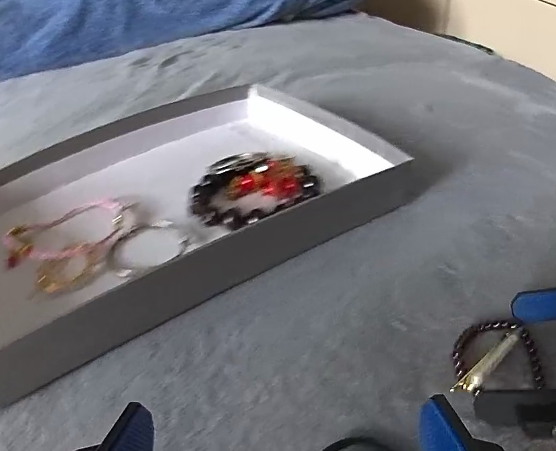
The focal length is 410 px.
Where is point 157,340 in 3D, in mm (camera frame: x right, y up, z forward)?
(-58, -53, 185)

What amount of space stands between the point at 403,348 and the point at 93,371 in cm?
14.7

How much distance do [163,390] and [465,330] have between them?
15.0 cm

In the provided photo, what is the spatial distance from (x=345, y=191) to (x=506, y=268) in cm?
11.2

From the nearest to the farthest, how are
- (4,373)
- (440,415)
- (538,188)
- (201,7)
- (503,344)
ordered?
1. (440,415)
2. (4,373)
3. (503,344)
4. (538,188)
5. (201,7)

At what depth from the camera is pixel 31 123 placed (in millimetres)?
443

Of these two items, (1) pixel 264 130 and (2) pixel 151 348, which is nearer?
(2) pixel 151 348

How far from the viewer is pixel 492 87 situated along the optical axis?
55.6 cm

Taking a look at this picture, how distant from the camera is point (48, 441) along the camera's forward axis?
0.139 m

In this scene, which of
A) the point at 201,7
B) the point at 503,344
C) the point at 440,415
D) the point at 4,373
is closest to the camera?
the point at 440,415

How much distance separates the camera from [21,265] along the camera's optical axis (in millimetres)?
228

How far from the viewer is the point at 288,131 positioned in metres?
0.357

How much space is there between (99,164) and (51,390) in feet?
0.675

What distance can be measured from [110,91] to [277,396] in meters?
0.480

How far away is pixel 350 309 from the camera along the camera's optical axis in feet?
0.662

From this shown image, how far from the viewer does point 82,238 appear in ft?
0.816

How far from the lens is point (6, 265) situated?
228 millimetres

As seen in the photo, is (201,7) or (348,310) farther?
(201,7)

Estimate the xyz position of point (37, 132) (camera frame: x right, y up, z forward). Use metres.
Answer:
(-0.278, 0.121, 0.418)

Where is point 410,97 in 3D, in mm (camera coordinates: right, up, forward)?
(161, 165, 481)

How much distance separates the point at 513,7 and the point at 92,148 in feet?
4.658

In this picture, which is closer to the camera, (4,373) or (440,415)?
(440,415)

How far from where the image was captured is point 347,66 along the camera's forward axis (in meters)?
0.586
